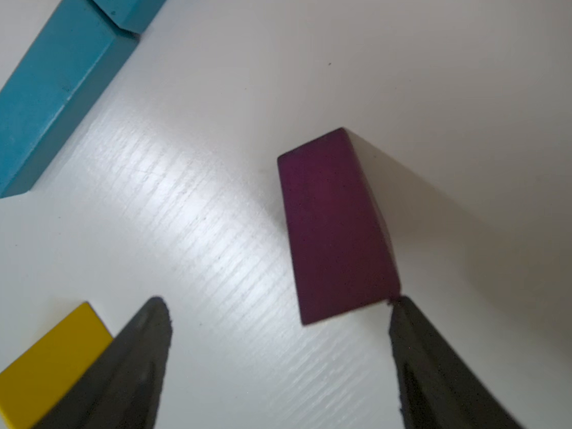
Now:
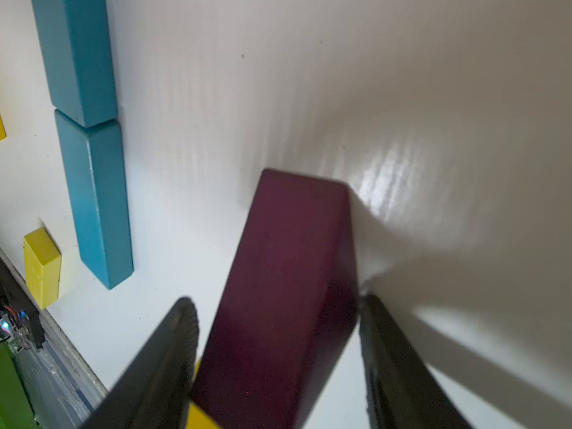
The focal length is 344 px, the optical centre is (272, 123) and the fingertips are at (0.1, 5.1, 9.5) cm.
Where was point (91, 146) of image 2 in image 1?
[108, 49]
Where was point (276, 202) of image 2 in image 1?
[309, 175]
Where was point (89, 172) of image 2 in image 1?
[84, 73]
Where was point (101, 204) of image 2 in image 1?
[67, 107]
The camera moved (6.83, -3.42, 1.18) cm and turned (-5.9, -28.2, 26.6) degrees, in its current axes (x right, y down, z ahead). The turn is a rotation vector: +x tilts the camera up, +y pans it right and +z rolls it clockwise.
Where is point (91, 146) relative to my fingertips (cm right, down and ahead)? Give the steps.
Match in image 1: (108, 49)
Lens distortion: small
Without the rotation = (108, 49) rotated by (5.9, 28.2, -26.6) degrees = (260, 60)
Disparity in x = 260 - 91 = 169 px
Pixels from centre = 260 - 272 = -12 px
Depth = (focal length * move right - pixels from centre * move ahead) / disparity = (344 * 6.83 - (-12) * 1.18) / 169 = (2349.52 - (-14.16)) / 169 = 2363.68 / 169 = 14.0 cm
Right of the camera = (x - centre x) * depth / focal length = (91 - 272) * 14.0 / 344 = -7.4 cm
Down from the camera = (y - centre y) * depth / focal length = (146 - 123) * 14.0 / 344 = 0.9 cm
Offset = (right, down, depth) - fingertips = (-7.4, 0.9, 14.0) - (0.1, 5.1, 9.5) = (-7.5, -4.2, 4.5) cm
Between the fingers? no
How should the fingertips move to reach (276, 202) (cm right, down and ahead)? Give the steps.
Match in image 1: (309, 175)
Lens distortion: small
Without the rotation = (309, 175) rotated by (5.9, 28.2, -26.6) degrees = (516, 76)
Disparity in x = 516 - 276 = 240 px
Pixels from centre = 516 - 272 = 244 px
Depth = (focal length * move right - pixels from centre * move ahead) / disparity = (344 * 6.83 - 244 * 1.18) / 240 = (2349.52 - 287.92) / 240 = 2061.6 / 240 = 8.6 cm
Right of the camera: about 0.1 cm
Down from the camera: about 1.8 cm
Offset = (right, down, depth) - fingertips = (0.1, 1.8, 8.6) - (0.1, 5.1, 9.5) = (0.0, -3.3, -0.9) cm
Between the fingers? no
